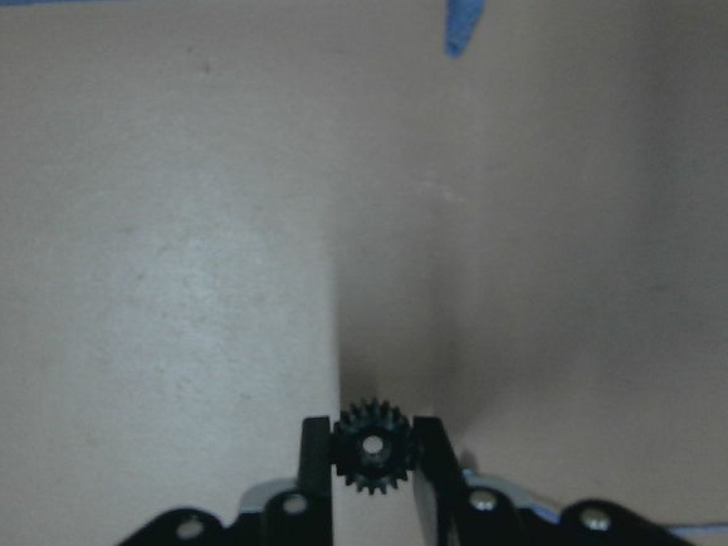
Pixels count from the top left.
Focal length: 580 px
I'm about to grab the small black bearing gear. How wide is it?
2.0 centimetres
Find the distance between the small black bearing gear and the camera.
14.8 centimetres
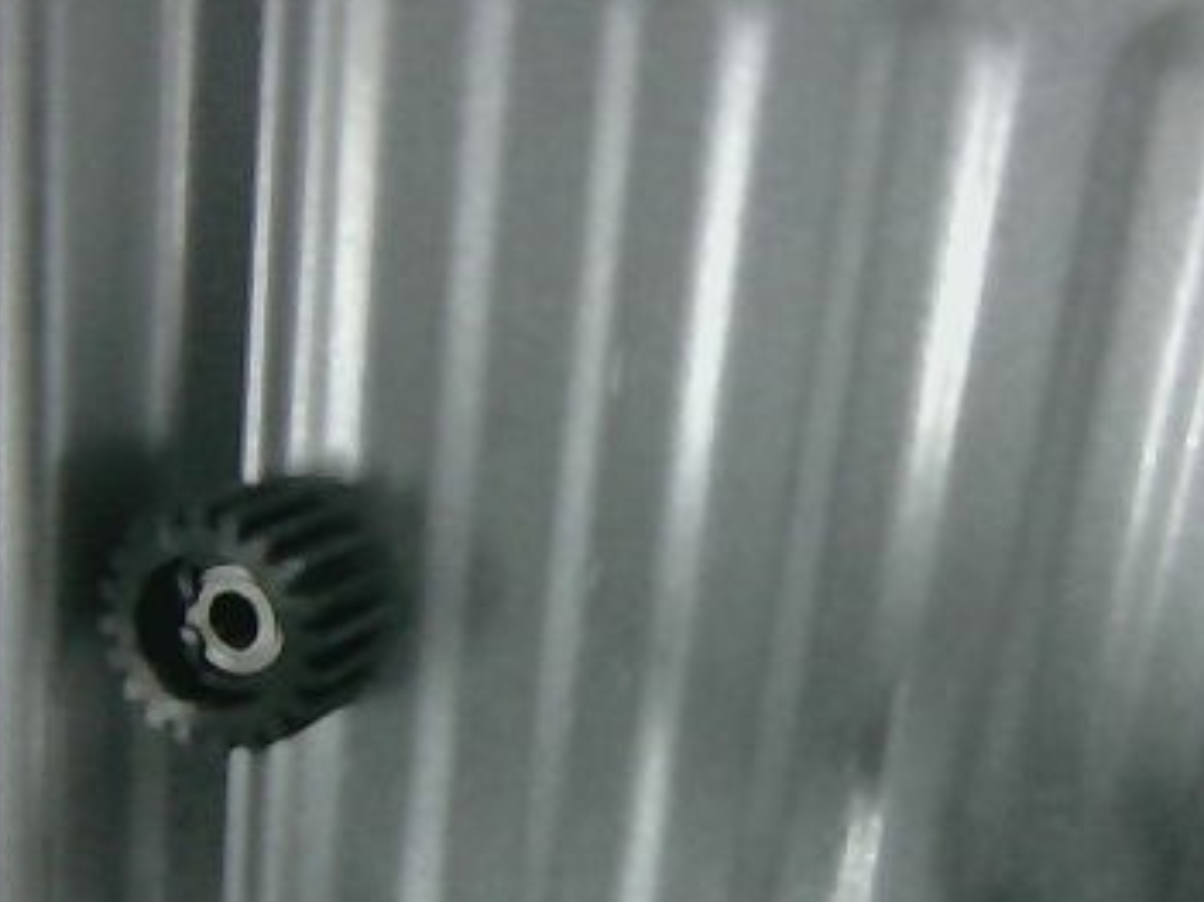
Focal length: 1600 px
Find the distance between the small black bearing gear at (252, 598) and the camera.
13.2 centimetres
